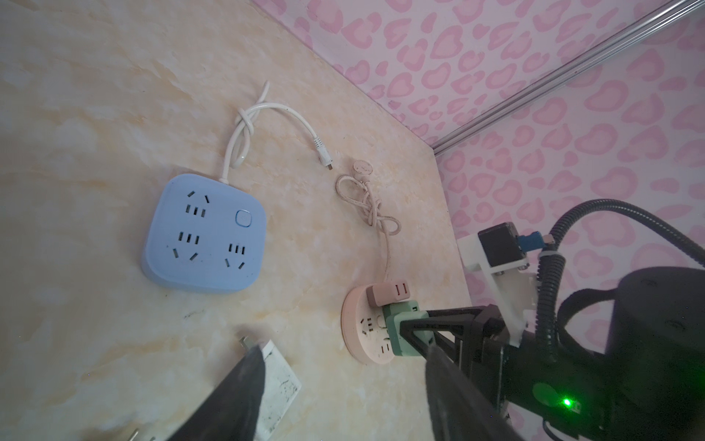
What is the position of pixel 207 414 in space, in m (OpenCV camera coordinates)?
(-0.035, 0.047, 0.064)

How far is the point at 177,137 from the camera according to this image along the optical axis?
263 mm

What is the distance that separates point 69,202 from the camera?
0.629ft

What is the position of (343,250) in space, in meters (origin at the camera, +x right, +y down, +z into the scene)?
(-0.001, 0.044, 0.383)

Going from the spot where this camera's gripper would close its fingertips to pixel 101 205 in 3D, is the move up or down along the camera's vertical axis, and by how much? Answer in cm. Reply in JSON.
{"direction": "up", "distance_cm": 6.2}

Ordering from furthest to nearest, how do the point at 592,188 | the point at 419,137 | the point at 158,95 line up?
the point at 419,137 → the point at 592,188 → the point at 158,95

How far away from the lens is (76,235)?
18.9 cm

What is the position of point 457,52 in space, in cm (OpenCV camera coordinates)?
(26.1, -36.1, 56.6)

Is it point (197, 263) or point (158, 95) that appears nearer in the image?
point (197, 263)

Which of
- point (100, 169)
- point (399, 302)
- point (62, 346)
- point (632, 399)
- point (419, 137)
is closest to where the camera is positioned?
point (632, 399)

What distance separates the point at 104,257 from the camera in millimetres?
195

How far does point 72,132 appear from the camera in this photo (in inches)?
8.11

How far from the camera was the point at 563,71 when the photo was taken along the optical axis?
618mm

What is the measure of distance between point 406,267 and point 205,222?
14.72 inches

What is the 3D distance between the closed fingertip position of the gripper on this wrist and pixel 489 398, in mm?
148

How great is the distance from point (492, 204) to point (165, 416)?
79.6 centimetres

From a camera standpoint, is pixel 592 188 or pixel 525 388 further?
pixel 592 188

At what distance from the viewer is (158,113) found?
0.846ft

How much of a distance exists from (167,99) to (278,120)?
14.2 centimetres

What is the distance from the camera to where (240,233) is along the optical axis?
0.247 metres

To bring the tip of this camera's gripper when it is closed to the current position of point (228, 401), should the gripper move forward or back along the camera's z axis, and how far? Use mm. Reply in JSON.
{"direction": "back", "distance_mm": 28}

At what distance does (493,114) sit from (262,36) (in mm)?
652

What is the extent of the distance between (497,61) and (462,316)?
0.635 metres

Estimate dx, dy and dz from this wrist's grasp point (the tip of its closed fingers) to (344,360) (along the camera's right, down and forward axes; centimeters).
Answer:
(0.0, 12.0, 22.4)

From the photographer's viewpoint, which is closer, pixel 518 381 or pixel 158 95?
pixel 518 381

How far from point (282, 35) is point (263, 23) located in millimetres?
38

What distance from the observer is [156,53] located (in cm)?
27.6
